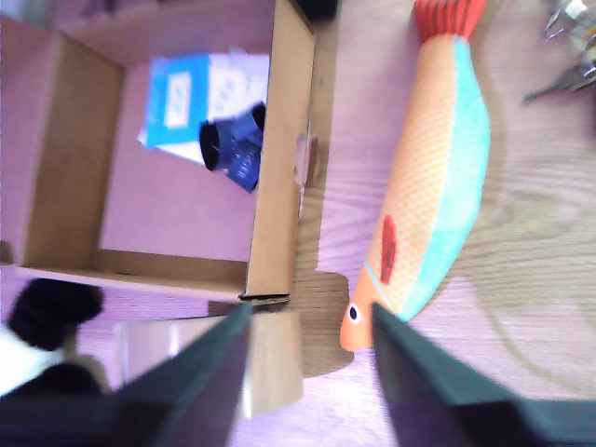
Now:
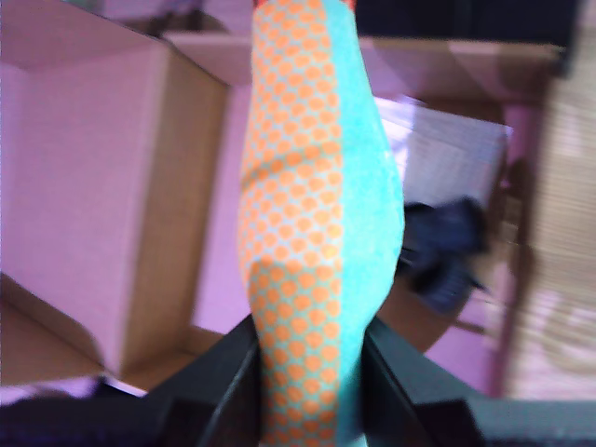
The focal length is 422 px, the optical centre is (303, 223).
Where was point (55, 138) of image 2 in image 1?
[3, 120]
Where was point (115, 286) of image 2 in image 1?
[23, 202]
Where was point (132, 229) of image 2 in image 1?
[35, 159]
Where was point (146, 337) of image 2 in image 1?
[52, 247]
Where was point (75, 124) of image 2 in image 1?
[14, 105]
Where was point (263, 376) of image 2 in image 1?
on the gripper
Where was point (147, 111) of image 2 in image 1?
[48, 77]
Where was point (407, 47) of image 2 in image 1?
[196, 3]
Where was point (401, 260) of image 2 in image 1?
[211, 152]
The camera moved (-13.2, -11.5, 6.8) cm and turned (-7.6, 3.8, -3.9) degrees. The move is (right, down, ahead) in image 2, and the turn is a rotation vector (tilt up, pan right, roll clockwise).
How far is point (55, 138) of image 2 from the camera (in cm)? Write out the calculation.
Same point in image 1: (3, 120)
Lens distortion: small
Corrected for the turn = (3, 120) rotated by (7.6, -3.8, 3.9) degrees = (-47, 27)
Shift in y = 27 − 138 = -111 px
Pixels from centre = 27 − 223 = -196 px
Depth = (focal length × move down − pixels from centre × move ahead) / shift = (422 × (-11.5) − (-196) × 6.8) / (-111) = (-4853 − (-1332.8)) / (-111) = -3520.2 / (-111) = 31.7 cm
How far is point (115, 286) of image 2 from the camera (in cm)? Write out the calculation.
Same point in image 1: (23, 202)
Lens distortion: small
Corrected for the turn = (23, 202) rotated by (7.6, -3.8, 3.9) degrees = (-21, 121)
Shift in y = 121 − 286 = -165 px
Pixels from centre = 121 − 223 = -102 px
Depth = (focal length × move down − pixels from centre × move ahead) / shift = (422 × (-11.5) − (-102) × 6.8) / (-165) = (-4853 − (-693.6)) / (-165) = -4159.4 / (-165) = 25.2 cm
